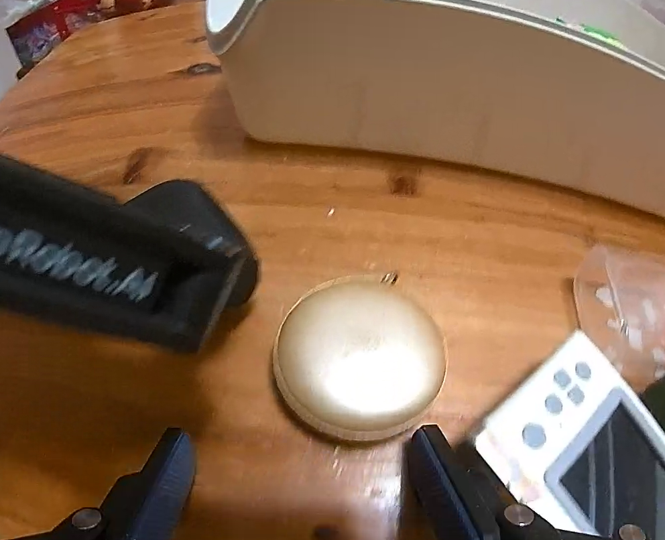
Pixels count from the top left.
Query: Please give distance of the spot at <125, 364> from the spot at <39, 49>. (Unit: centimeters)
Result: Roughly 108.0 cm.
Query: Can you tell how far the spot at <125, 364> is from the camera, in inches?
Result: 5.0 in, roughly.
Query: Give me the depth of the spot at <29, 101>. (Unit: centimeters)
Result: I'd estimate 26.2 cm.
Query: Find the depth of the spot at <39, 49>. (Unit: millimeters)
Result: Estimated at 737 mm.
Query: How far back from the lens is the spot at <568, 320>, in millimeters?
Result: It's 142 mm away.
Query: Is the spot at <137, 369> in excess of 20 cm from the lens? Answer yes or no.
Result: No.
